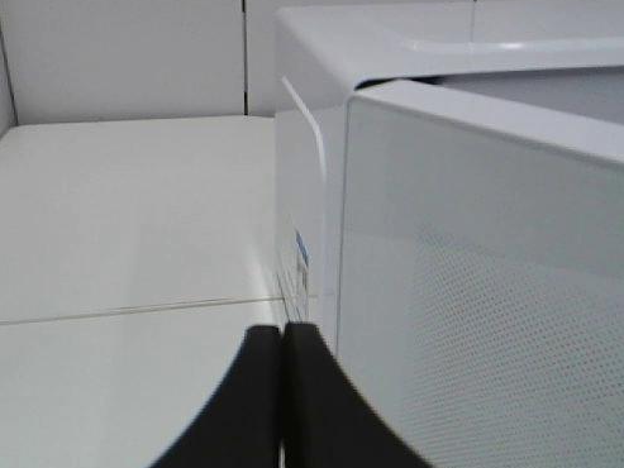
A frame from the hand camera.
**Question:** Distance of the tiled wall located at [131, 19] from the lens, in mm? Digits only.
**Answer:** 970

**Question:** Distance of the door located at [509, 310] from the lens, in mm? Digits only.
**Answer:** 223

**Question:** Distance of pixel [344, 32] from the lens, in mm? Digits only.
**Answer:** 370

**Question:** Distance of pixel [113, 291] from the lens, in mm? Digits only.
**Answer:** 572

